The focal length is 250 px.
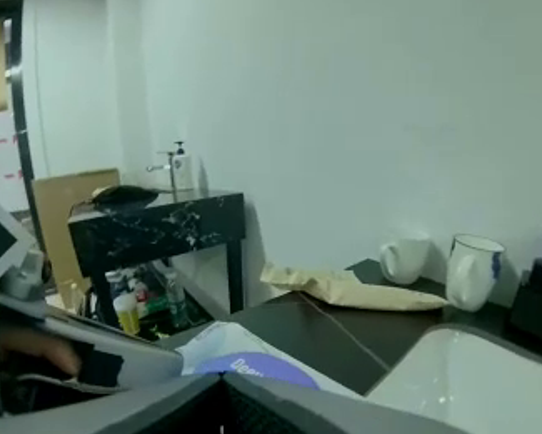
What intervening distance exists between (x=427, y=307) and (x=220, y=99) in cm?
80.9

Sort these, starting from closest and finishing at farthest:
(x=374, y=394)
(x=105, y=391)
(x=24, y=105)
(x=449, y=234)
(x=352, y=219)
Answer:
1. (x=105, y=391)
2. (x=374, y=394)
3. (x=449, y=234)
4. (x=352, y=219)
5. (x=24, y=105)

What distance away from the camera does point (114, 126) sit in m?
1.431

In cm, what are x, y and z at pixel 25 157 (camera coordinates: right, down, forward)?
(-176.9, -51.5, 133.1)

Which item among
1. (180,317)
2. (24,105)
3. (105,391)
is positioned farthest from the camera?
(24,105)

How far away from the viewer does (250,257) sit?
0.824 metres

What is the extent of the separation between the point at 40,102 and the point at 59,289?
1330mm

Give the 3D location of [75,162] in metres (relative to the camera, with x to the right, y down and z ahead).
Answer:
(-1.299, -0.415, 1.398)

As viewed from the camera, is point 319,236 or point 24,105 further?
point 24,105

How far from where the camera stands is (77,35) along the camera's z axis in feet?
4.124

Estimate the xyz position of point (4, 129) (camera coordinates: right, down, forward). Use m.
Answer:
(-1.894, -0.741, 1.202)

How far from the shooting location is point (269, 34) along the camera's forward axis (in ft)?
1.989

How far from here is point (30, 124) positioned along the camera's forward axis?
3.884 feet

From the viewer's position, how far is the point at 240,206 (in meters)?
0.772

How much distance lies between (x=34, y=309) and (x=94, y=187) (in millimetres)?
1741

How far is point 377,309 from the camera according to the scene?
323 millimetres

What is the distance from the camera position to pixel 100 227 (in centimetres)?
51.7

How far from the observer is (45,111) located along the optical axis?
4.035 ft

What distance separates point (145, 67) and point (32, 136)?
88.8 cm

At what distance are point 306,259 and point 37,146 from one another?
182.3cm

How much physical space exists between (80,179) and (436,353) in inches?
74.20

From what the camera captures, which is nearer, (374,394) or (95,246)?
(374,394)

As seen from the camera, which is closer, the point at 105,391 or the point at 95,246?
the point at 105,391
